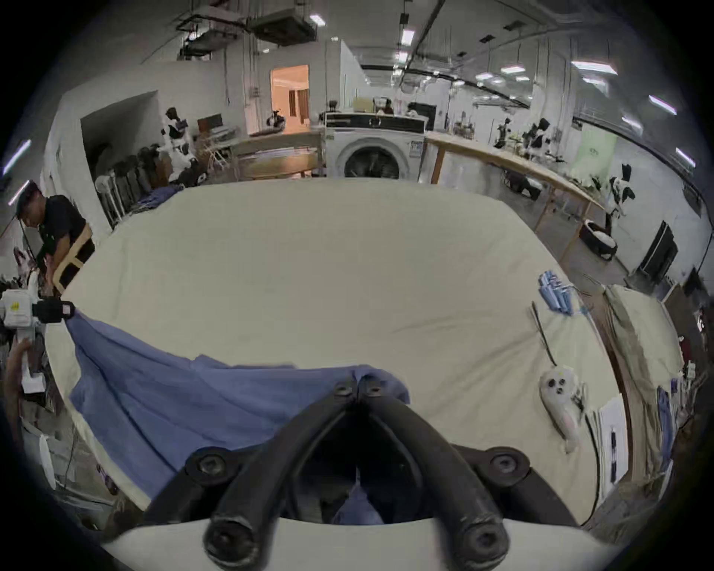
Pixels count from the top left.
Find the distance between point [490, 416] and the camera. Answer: 21.7 centimeters.
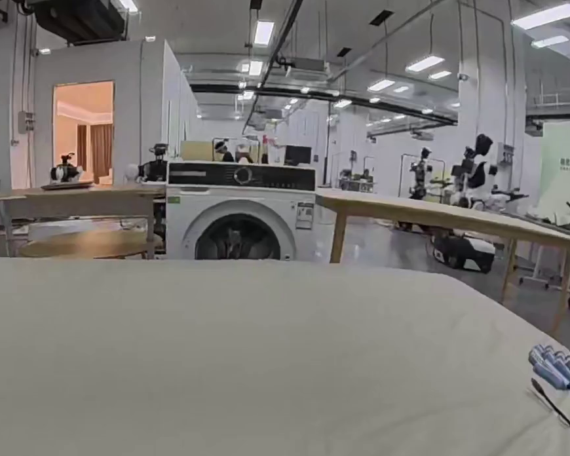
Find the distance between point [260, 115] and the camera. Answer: 764.9 centimeters.
